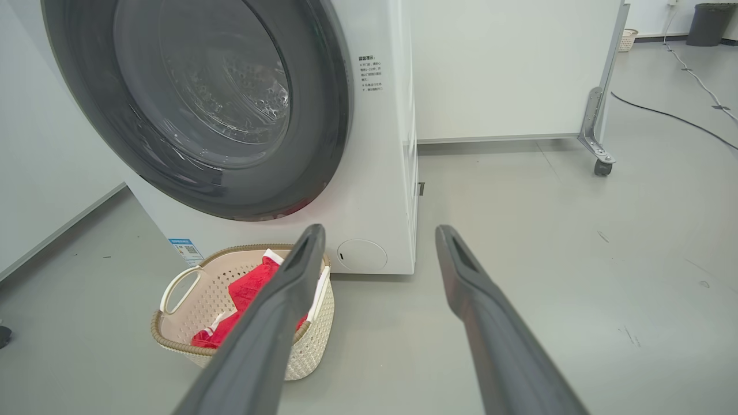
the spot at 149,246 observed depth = 904 millimetres
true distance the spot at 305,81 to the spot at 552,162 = 952 millimetres
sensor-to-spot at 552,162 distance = 985 millimetres
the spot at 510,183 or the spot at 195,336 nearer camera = The spot at 195,336
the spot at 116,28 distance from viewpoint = 399 millimetres
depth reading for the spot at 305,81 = 369 millimetres
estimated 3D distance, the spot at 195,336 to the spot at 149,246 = 554 millimetres
